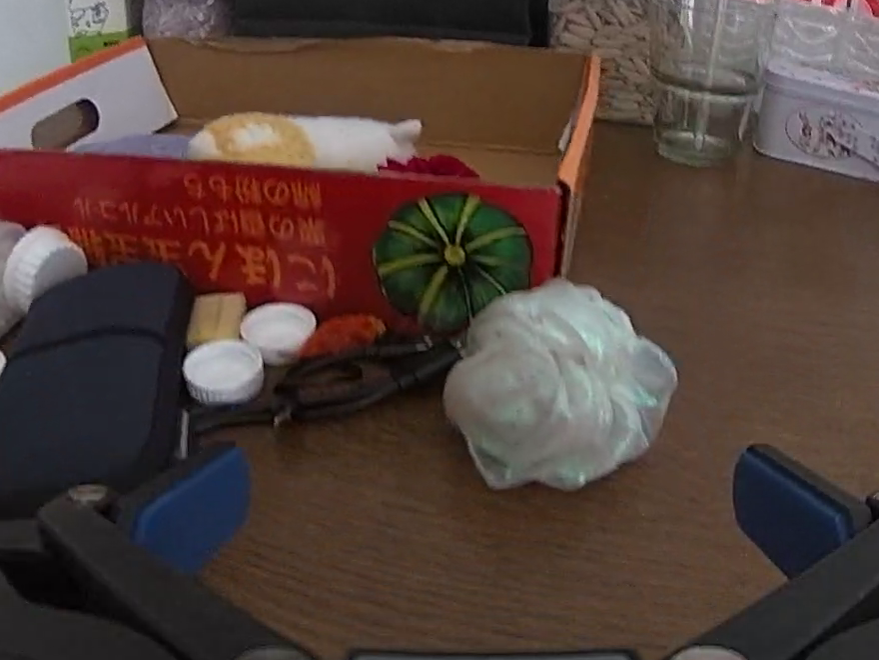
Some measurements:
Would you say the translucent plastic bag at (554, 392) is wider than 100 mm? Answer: no
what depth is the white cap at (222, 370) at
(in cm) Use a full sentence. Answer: From the lens, the white cap at (222, 370) is about 25.6 cm away.
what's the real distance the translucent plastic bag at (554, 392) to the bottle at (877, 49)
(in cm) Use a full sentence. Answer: The translucent plastic bag at (554, 392) and the bottle at (877, 49) are 49.2 cm apart.
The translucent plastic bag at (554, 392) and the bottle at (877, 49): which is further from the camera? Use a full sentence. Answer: Seen from the camera, of the translucent plastic bag at (554, 392) and the bottle at (877, 49) the further one is the bottle.
